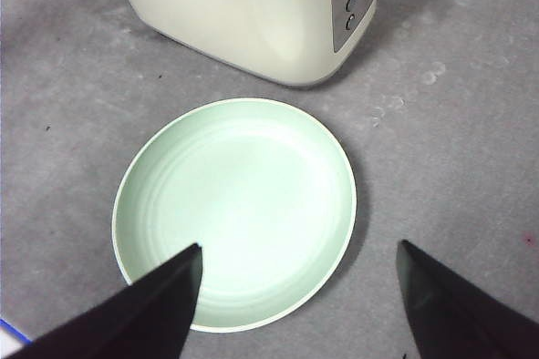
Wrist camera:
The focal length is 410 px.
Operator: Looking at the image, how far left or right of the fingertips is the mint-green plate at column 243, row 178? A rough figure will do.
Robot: left by 5 centimetres
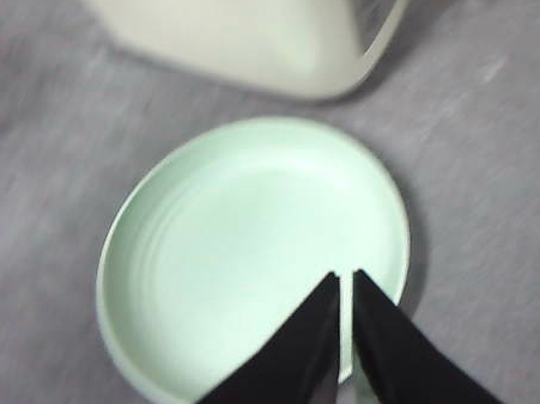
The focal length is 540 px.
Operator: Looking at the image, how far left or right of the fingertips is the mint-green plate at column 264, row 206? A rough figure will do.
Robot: left by 6 centimetres
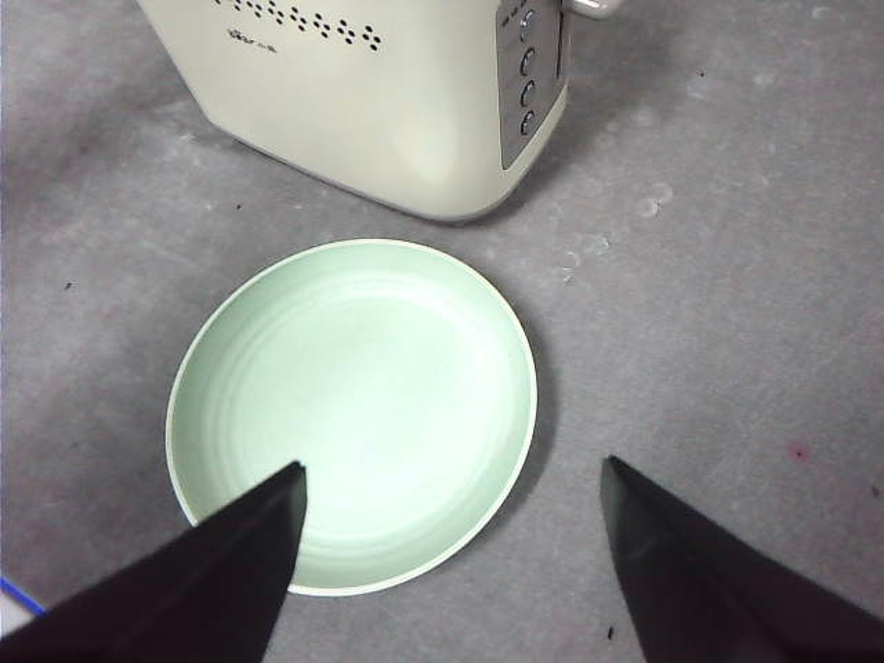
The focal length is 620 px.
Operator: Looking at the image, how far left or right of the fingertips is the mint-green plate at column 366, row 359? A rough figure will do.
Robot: left by 5 centimetres
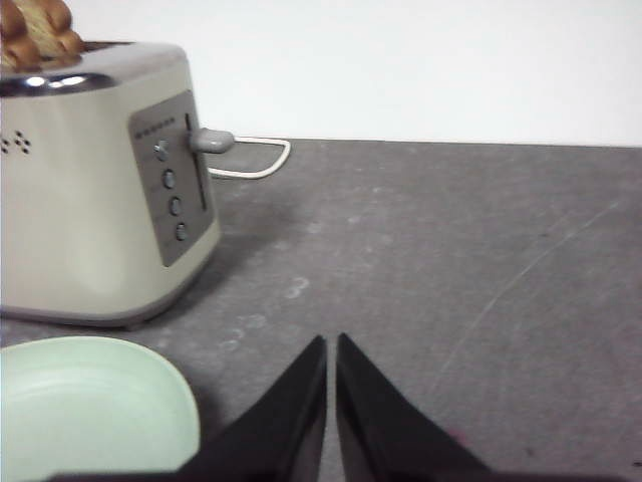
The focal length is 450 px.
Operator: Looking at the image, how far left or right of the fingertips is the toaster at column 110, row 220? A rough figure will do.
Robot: left by 14 centimetres
